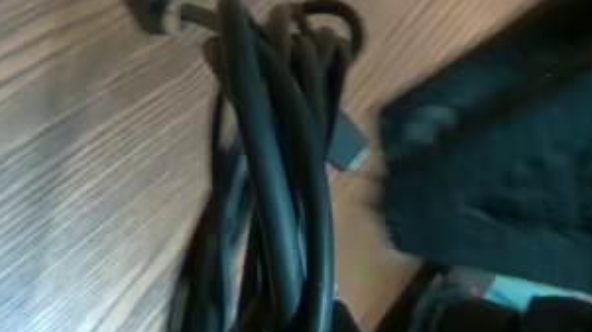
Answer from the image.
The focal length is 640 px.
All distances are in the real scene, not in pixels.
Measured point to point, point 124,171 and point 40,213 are 46 millimetres apart.
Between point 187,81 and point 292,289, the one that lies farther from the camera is point 187,81.
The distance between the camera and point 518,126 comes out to 96 millimetres.
